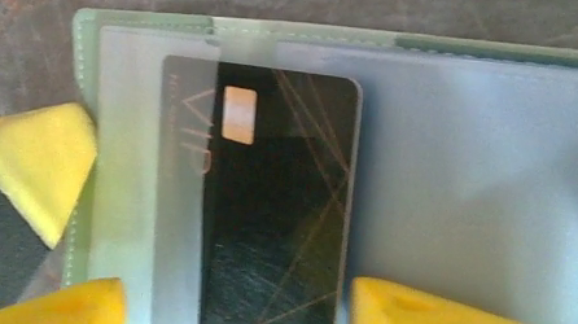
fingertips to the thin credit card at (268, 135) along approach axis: 2 cm
